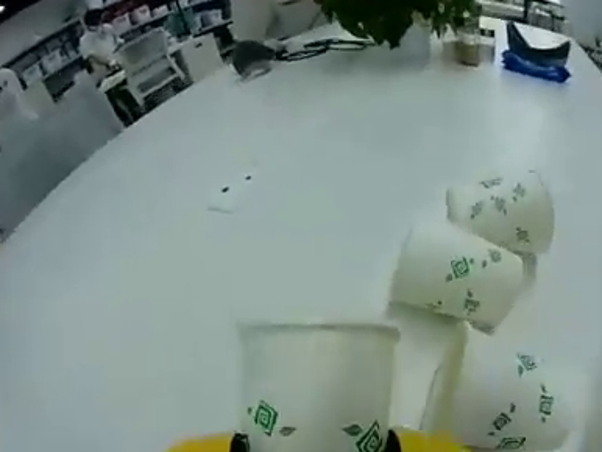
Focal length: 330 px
The point at <290, 382> is at a depth of 9 centimetres.
Between the point at <189, 92> and the point at <103, 159>, the one that lies farther from the camera is the point at <189, 92>.
The 3D distance between the point at <116, 387> and the point at <103, 159> comes to 62 centimetres.
The distance from the point at <290, 382> to the point at <189, 92> is 97 centimetres.
The distance between the camera and the point at <463, 440> comes out to 13 centimetres.
Between the point at <231, 195> and the point at <225, 145>, the more distant from the lens is the point at <225, 145>.
The distance from the camera to the point at <116, 387> is 24 centimetres.
